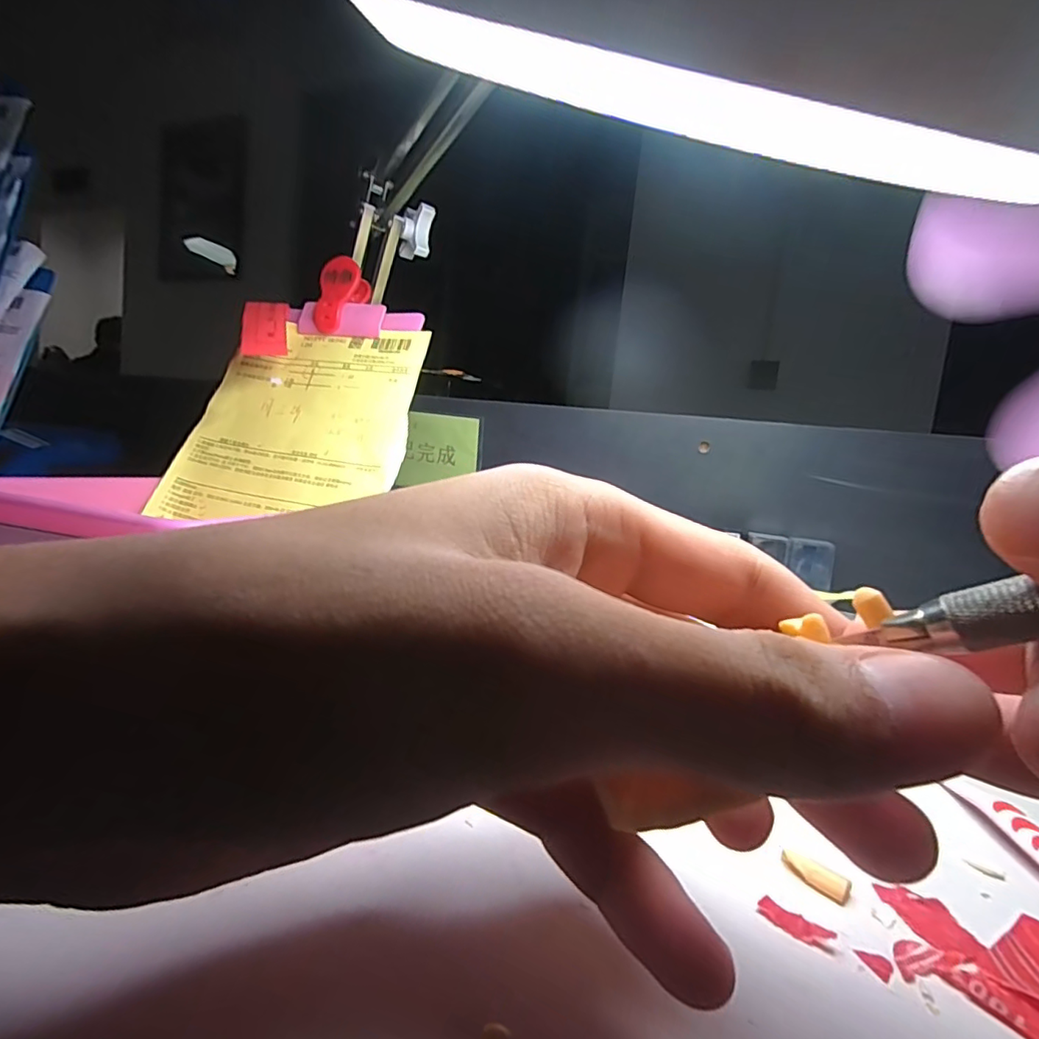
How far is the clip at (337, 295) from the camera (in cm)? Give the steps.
Endpoints: (334, 257), (334, 334)
True size ≈ 5.9 cm
Apparent size = 334 - 257 = 77 px
Focal length ≈ 550 px
Distance = focal length * true size / apparent size = 550 * 5.9 / 77 = 42.1 cm
